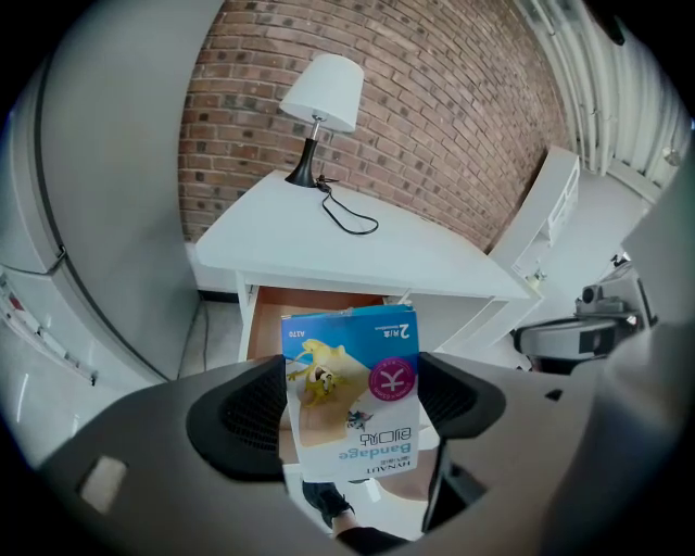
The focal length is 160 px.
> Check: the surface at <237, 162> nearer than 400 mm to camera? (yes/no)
no
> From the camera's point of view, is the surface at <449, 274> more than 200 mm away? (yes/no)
yes
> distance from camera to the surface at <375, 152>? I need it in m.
0.603 m
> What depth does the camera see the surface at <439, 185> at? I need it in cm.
77.4 cm
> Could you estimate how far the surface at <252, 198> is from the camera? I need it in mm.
263 mm
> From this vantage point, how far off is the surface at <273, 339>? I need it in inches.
13.2 in
